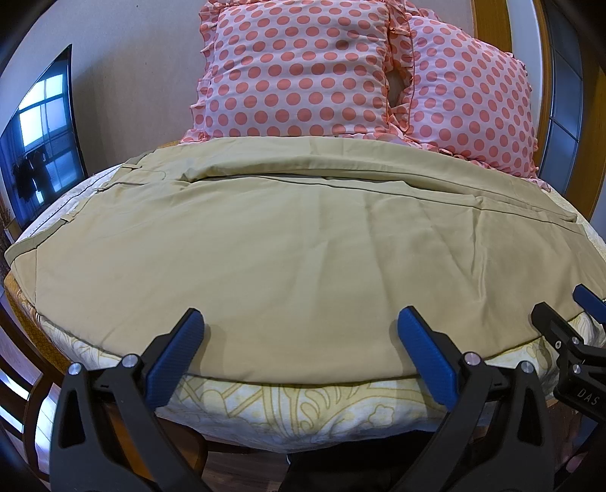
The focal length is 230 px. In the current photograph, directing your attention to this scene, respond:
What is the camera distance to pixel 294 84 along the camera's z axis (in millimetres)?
384

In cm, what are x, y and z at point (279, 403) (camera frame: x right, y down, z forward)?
(-1.0, 6.6, 8.3)

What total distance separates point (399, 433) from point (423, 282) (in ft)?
0.293

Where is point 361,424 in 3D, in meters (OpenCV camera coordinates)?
(0.025, 0.075, 0.076)

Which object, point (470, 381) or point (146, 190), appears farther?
point (146, 190)

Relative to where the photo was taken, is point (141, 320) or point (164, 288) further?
point (164, 288)

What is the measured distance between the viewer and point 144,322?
109 mm

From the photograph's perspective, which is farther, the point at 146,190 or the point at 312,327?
the point at 146,190

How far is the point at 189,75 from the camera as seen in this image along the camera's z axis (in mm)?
462

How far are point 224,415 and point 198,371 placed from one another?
0.024 m

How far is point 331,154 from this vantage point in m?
0.330

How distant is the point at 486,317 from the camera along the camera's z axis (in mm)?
101

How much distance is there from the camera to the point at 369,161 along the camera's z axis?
9.99 inches

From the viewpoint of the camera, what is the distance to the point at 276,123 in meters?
0.422

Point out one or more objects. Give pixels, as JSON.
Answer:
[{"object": "dark TV screen", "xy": [42, 140]}]

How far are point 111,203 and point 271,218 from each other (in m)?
0.230

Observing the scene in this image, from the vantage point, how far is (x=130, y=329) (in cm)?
10.4
